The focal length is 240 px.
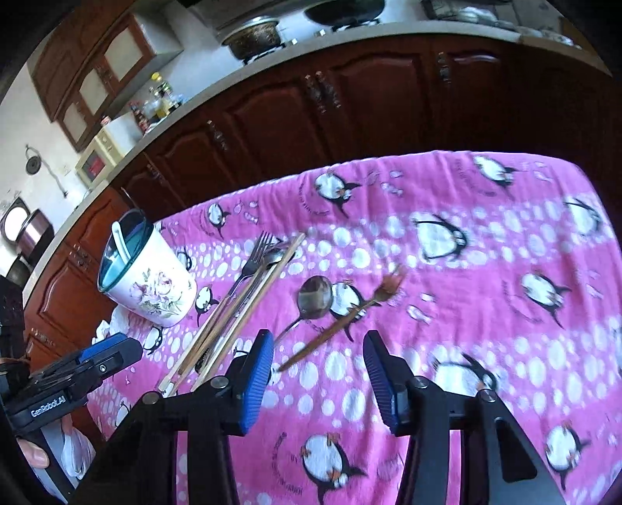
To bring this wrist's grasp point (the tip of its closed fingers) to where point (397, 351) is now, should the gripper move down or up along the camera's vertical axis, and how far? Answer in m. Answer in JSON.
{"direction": "down", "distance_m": 0.021}

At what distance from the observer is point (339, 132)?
2.354 feet

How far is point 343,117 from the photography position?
67.3cm

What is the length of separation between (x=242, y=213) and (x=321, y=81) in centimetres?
59.7

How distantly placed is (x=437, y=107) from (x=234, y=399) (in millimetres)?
900

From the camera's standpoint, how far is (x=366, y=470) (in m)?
0.121

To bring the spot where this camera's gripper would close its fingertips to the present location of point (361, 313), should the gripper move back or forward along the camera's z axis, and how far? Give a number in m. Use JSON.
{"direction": "forward", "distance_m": 0.075}

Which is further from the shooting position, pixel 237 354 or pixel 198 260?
pixel 198 260

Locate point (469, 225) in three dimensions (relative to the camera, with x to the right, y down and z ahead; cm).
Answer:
(15.5, -5.0, 19.9)

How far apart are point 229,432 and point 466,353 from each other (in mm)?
163

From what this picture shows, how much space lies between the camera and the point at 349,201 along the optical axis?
10.19 inches

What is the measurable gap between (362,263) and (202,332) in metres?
0.198

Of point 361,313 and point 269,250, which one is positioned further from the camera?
point 269,250

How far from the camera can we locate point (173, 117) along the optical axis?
2.137ft

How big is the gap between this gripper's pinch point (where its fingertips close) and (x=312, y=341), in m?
0.079

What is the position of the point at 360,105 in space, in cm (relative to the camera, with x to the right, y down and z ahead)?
(15.2, -55.8, 62.9)

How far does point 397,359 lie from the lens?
92 mm

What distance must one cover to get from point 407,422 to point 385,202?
0.224 m

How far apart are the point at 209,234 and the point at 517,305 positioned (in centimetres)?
40.5

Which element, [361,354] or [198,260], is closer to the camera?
[361,354]

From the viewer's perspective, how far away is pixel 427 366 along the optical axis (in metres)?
0.153

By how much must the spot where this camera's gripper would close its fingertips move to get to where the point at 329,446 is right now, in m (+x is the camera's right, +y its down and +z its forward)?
(0.011, 0.087, 0.013)

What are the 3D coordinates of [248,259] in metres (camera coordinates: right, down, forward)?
(-0.084, -0.022, 0.305)

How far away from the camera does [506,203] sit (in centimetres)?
17.9

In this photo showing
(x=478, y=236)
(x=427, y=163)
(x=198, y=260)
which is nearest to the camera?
(x=478, y=236)

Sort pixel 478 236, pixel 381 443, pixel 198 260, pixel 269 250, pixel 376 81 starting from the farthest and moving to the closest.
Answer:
pixel 376 81
pixel 198 260
pixel 269 250
pixel 478 236
pixel 381 443

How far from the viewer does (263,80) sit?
57.5 centimetres
